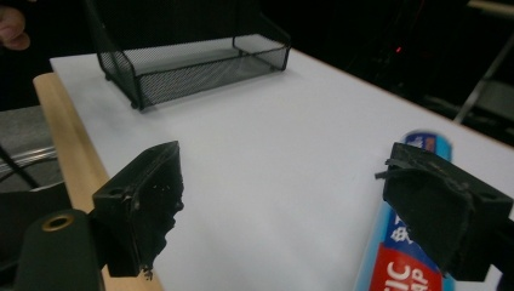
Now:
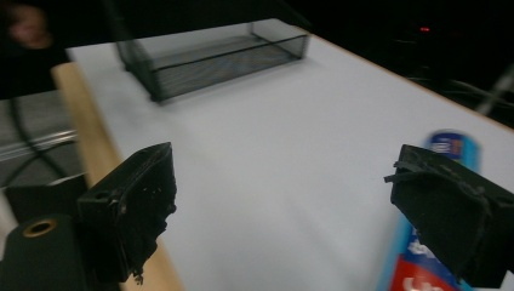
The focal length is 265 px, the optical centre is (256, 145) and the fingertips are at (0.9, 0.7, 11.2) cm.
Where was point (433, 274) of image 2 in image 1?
[412, 258]
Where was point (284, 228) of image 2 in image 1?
[268, 227]
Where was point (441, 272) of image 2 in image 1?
[421, 256]
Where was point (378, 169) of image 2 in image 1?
[359, 170]
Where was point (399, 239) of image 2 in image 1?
[381, 231]
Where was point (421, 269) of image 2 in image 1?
[401, 254]
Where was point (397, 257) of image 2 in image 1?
[378, 246]
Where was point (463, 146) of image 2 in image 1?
[436, 145]
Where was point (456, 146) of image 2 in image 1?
[429, 145]
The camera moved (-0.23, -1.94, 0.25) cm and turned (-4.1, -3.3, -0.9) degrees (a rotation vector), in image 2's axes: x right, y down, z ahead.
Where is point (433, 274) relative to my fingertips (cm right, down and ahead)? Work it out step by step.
In image 1: (412, 258)
Lens distortion: small
With the camera's turn undone = (412, 258) rotated by (4.1, 3.3, 0.9) degrees = (427, 242)
Disparity in y = 242 - 274 = -32 px
Pixels from centre = 242 - 145 = 97 px
Depth = (focal length * move down - pixels from centre * move ahead) / disparity = (265 * (-1.94) - 97 * 0.25) / (-32) = (-514.1 - 24.25) / (-32) = -538.35 / (-32) = 16.8 cm
Right of the camera ~ 11.4 cm
Down from the camera ~ 8.3 cm
Offset = (right, down, depth) - fingertips = (11.4, 8.3, 16.8) - (0.9, 0.7, 11.2) = (10.5, 7.6, 5.6) cm
Between the fingers? no
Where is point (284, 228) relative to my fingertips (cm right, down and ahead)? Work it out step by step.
In image 1: (268, 227)
Lens distortion: small
With the camera's turn undone = (268, 227) rotated by (4.1, 3.3, 0.9) degrees = (282, 207)
Disparity in y = 207 - 228 = -21 px
Pixels from centre = 207 - 145 = 62 px
Depth = (focal length * move down - pixels from centre * move ahead) / disparity = (265 * (-1.94) - 62 * 0.25) / (-21) = (-514.1 - 15.5) / (-21) = -529.6 / (-21) = 25.2 cm
Right of the camera = (x - centre x) * depth / focal length = (284 - 256) * 25.2 / 265 = 2.7 cm
Down from the camera = (y - centre y) * depth / focal length = (228 - 145) * 25.2 / 265 = 7.9 cm
Offset = (right, down, depth) - fingertips = (2.7, 7.9, 25.2) - (0.9, 0.7, 11.2) = (1.8, 7.2, 14.0) cm
Between the fingers? no
